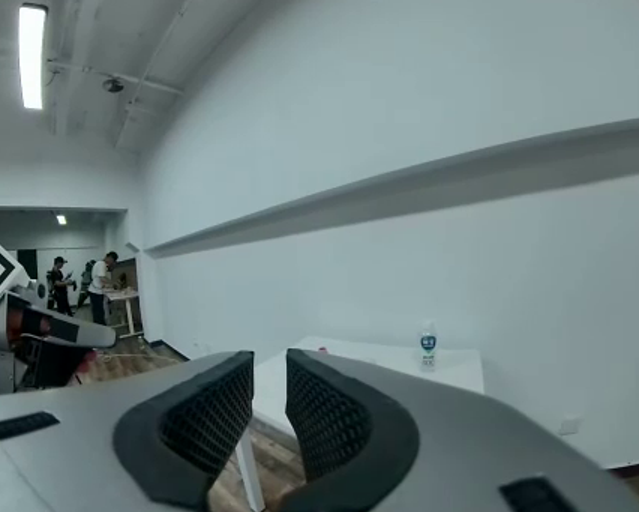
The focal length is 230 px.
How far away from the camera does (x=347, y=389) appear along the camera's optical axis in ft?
0.252

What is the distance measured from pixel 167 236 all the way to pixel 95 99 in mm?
2052

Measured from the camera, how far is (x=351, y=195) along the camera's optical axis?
111.7cm

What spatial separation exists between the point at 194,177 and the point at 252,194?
851mm

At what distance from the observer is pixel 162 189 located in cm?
214.7

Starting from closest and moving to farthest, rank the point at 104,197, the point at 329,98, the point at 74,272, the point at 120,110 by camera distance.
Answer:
1. the point at 329,98
2. the point at 120,110
3. the point at 104,197
4. the point at 74,272

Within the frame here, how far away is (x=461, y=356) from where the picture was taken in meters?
0.805

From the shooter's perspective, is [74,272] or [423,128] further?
[74,272]

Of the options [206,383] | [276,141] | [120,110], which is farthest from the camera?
[120,110]

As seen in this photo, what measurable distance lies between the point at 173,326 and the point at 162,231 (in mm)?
1267

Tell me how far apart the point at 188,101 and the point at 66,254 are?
15.285 feet

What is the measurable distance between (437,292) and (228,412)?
39.46 inches

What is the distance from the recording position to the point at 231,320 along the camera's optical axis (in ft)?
5.704

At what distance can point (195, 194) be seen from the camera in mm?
1691

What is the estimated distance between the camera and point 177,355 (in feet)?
8.433

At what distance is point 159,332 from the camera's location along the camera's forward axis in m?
2.862

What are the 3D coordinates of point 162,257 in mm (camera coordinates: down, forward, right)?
(49, 2607, -2093)

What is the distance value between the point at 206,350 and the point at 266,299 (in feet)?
3.748

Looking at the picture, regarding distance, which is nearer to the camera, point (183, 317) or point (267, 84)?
point (267, 84)

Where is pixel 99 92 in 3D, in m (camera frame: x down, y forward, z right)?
(-1.916, 1.470, -2.455)

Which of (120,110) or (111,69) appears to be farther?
(120,110)

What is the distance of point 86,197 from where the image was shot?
81.33 inches

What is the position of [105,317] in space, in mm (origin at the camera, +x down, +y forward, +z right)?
(1231, 2969, -3791)
